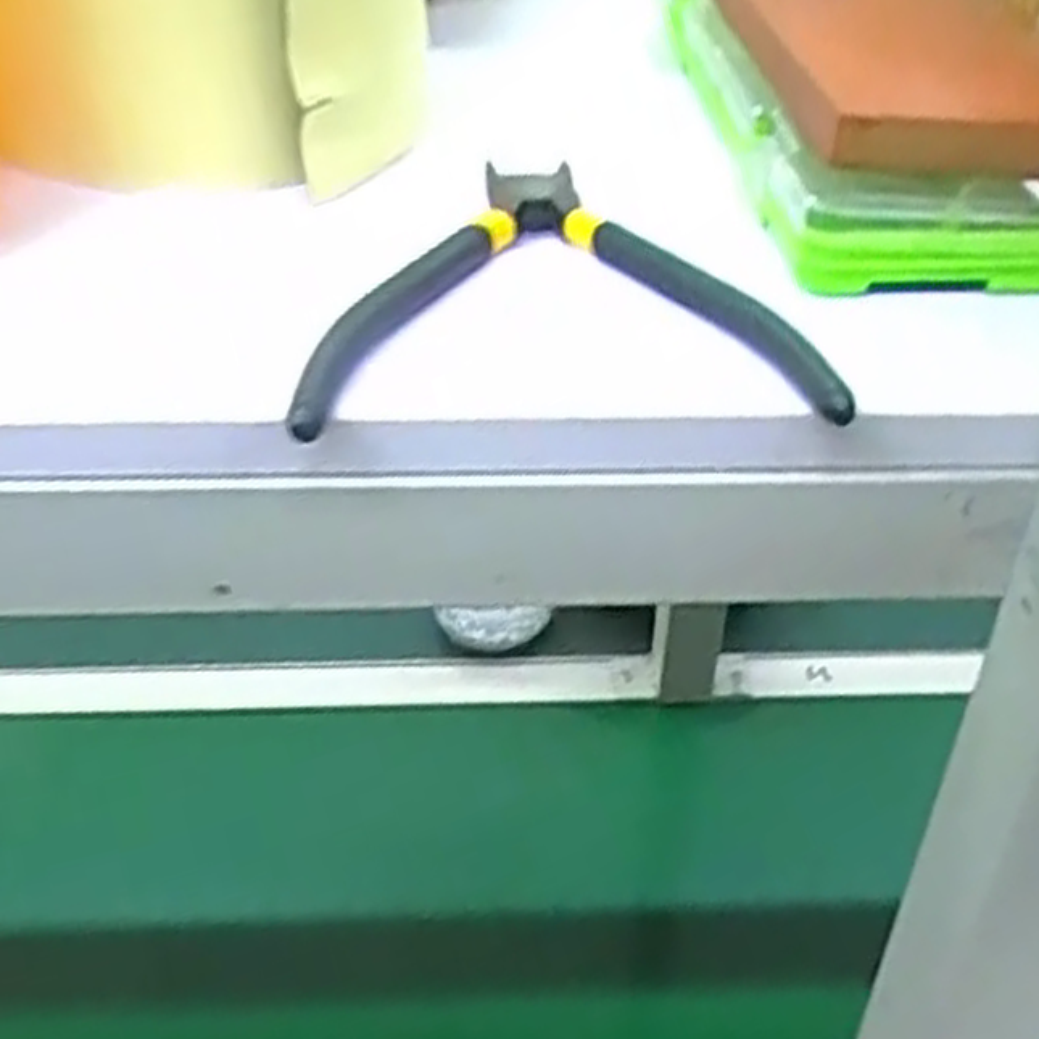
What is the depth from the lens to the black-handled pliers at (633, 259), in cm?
32.9
